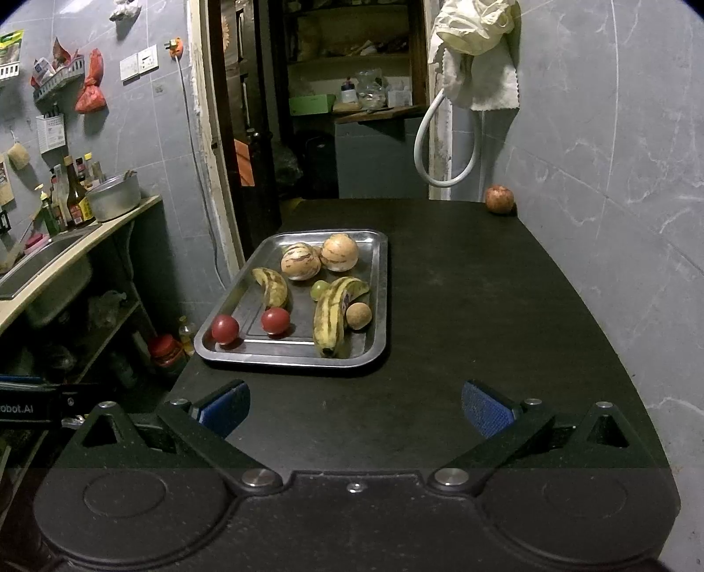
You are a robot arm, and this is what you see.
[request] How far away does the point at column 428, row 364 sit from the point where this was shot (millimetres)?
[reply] 305 millimetres
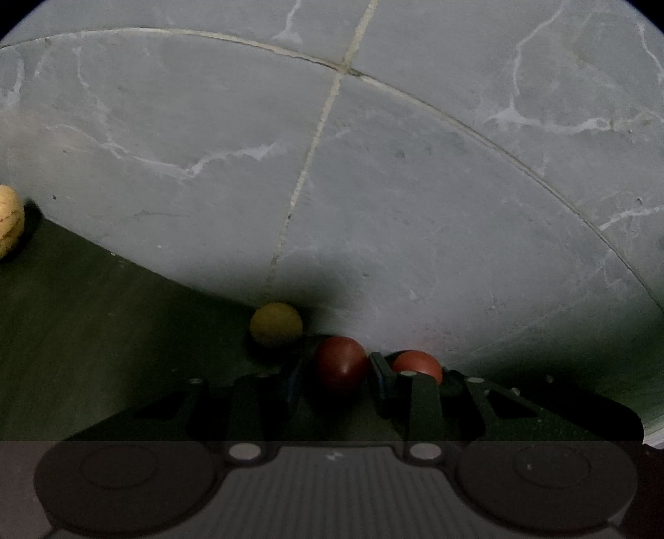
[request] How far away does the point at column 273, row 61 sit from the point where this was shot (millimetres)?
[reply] 71 millimetres
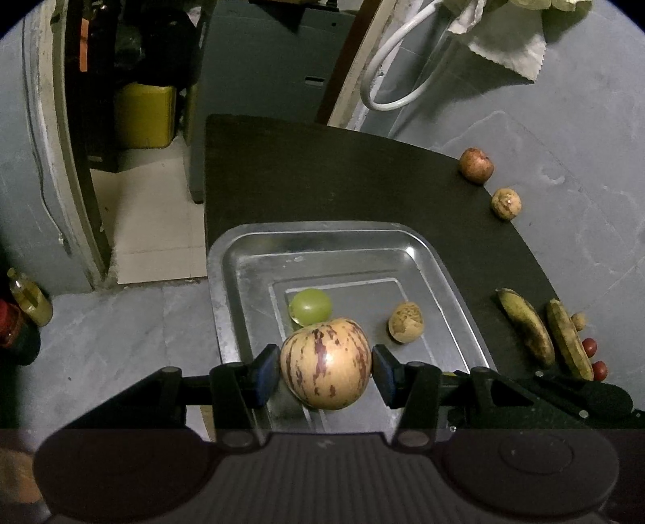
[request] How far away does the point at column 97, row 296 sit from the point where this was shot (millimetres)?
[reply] 817 millimetres
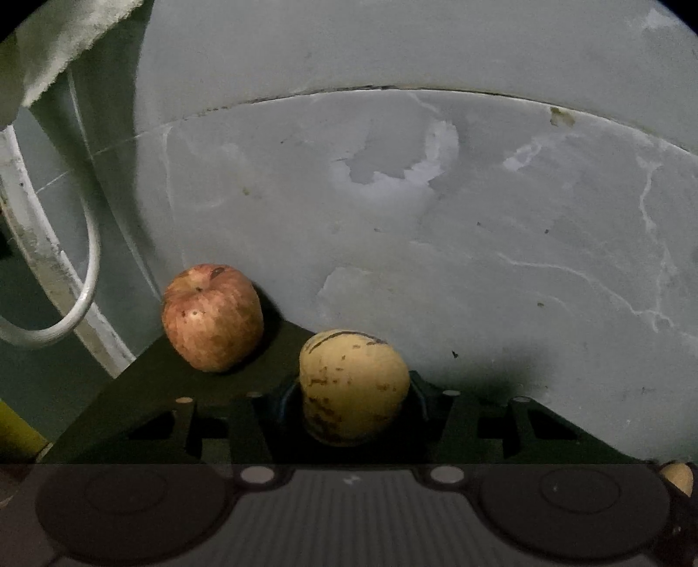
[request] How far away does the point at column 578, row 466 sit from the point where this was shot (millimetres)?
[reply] 48 millimetres
